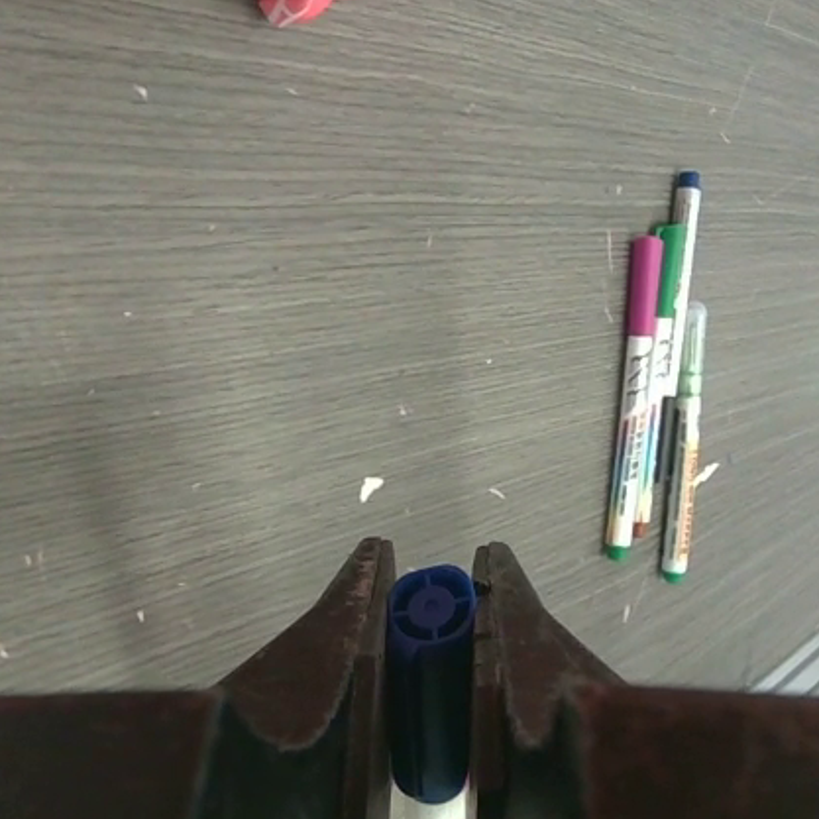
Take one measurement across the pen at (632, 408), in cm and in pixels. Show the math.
Actual span ≈ 13.9 cm
Edge pixels: (619, 559), (649, 236)
Apparent span = √((649 − 619)² + (559 − 236)²) = 324 px
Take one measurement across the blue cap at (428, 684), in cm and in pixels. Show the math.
Actual span ≈ 3.3 cm
Edge pixels: (423, 802), (434, 568)
Apparent span = √((434 − 423)² + (802 − 568)²) = 234 px
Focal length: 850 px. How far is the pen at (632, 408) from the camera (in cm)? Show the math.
Depth = focal length × actual span ÷ apparent span = 850 × 13.9 ÷ 324 = 36.5 cm
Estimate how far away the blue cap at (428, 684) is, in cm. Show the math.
Depth = focal length × actual span ÷ apparent span = 850 × 3.3 ÷ 234 = 12.0 cm
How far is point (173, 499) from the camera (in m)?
0.224
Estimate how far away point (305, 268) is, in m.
0.243
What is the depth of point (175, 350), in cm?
21.7
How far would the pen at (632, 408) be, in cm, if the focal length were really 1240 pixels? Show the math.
Depth = focal length × actual span ÷ apparent span = 1240 × 13.9 ÷ 324 = 53.2 cm
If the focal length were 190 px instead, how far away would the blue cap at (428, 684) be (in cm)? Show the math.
Depth = focal length × actual span ÷ apparent span = 190 × 3.3 ÷ 234 = 2.7 cm
